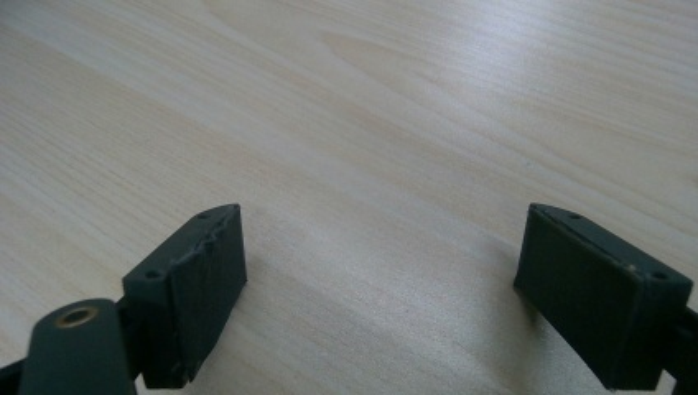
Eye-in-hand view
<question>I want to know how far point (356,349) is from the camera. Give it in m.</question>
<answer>0.098 meters</answer>
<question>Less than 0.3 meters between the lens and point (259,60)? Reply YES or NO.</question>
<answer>YES</answer>
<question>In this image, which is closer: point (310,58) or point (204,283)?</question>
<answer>Point (204,283)</answer>
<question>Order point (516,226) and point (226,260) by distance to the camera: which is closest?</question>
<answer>Point (226,260)</answer>
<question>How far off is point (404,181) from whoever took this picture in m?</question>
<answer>0.123 meters</answer>
